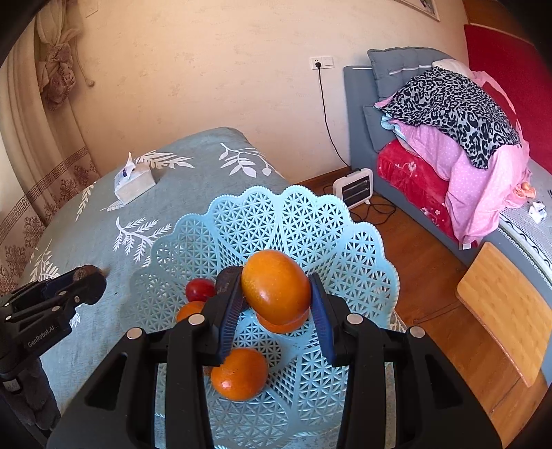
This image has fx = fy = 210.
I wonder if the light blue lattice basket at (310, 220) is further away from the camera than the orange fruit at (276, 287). Yes
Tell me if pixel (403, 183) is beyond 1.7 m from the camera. No
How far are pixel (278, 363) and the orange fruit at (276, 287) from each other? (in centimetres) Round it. Around 8 cm
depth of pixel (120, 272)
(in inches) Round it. Around 10 in
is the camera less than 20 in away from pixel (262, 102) No
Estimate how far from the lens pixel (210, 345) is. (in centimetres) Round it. Around 7 cm
